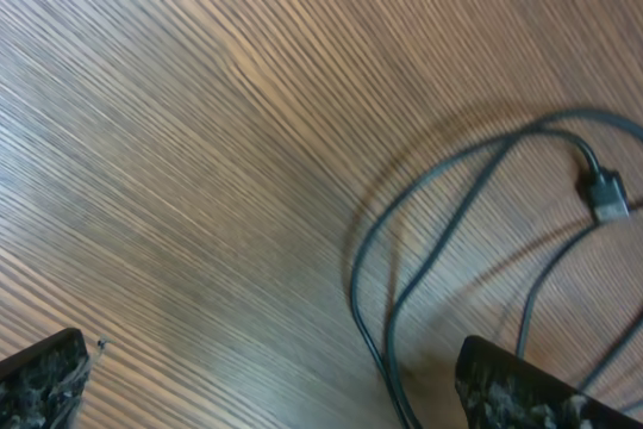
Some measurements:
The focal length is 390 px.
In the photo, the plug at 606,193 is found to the right of the gripper.
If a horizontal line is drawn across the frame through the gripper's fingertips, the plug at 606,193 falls above it.
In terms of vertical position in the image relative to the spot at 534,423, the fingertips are further up.
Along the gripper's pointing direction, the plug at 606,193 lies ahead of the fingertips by 0.098 m.
